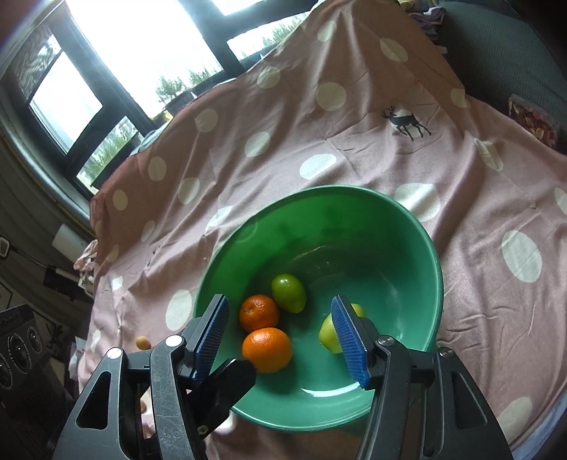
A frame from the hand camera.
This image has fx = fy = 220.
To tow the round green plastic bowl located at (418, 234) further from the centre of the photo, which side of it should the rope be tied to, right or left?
right

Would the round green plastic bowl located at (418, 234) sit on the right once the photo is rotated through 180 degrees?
no

